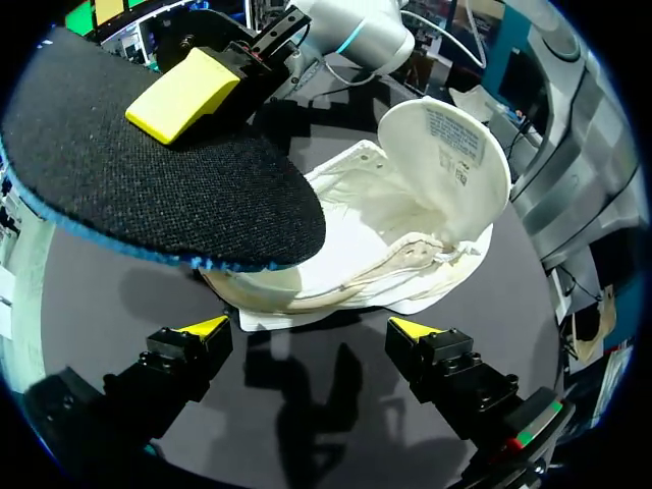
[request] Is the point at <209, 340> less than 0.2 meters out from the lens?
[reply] yep
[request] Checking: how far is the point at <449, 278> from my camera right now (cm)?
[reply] 16.1 centimeters
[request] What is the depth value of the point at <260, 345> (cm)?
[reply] 17.3 centimeters
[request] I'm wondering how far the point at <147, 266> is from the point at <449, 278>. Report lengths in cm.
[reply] 31.9 centimeters
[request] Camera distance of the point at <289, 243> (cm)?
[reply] 7.4 centimeters
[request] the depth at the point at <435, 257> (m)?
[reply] 0.118 meters
